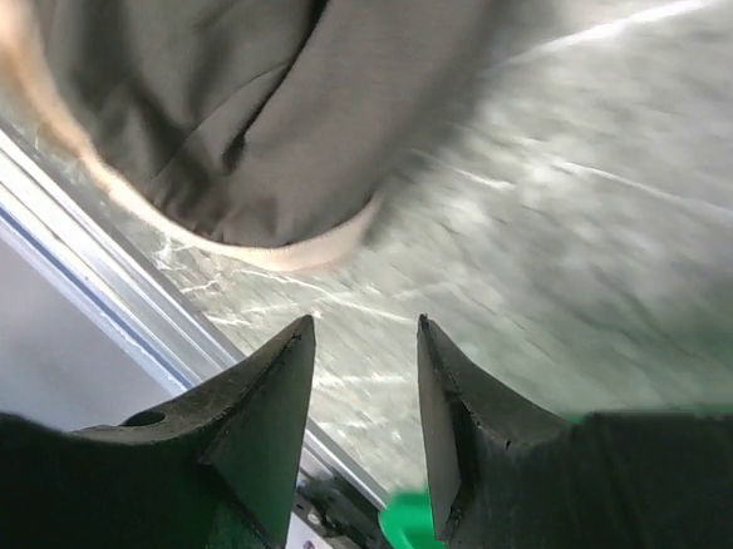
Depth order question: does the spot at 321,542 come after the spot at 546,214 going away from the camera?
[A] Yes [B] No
A

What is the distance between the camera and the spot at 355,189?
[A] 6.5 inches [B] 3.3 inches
A

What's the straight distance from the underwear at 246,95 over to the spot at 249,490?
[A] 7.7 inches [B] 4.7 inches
B

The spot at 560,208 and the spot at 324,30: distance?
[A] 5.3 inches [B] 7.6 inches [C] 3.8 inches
C

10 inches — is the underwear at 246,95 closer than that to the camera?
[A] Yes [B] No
A

